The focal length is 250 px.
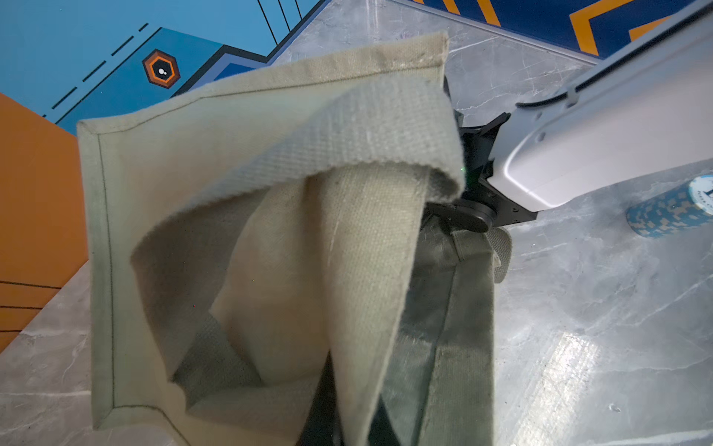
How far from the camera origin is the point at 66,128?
0.307 meters

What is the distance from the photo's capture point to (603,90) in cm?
13.6

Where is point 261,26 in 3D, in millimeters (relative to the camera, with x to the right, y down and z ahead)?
(-153, -316, 437)

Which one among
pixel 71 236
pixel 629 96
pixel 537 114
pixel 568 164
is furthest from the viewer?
pixel 71 236

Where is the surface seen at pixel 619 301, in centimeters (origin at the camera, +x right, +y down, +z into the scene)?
(29.3, 8.4, 26.9)

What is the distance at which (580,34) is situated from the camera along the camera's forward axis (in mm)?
420

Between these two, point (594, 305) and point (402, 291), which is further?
point (594, 305)

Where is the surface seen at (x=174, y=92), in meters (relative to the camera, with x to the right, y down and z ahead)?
(-0.265, -0.180, 0.380)

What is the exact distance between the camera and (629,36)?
0.386 metres

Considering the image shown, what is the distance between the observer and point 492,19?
0.483m

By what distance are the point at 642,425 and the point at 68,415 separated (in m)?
0.646

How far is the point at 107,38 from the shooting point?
0.297m

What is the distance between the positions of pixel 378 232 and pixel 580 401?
0.330 metres

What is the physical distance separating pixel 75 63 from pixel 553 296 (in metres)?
0.601

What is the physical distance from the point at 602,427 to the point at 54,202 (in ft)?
2.212

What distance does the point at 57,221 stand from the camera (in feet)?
1.129

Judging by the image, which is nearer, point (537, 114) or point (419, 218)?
point (419, 218)

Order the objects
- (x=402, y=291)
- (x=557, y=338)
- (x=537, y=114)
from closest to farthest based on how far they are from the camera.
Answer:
(x=402, y=291) < (x=537, y=114) < (x=557, y=338)

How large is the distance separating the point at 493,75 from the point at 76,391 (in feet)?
2.405

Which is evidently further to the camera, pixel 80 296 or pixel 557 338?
pixel 80 296

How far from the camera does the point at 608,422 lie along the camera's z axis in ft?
0.784

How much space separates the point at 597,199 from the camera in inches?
12.18

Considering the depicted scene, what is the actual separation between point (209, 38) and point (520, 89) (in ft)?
1.578
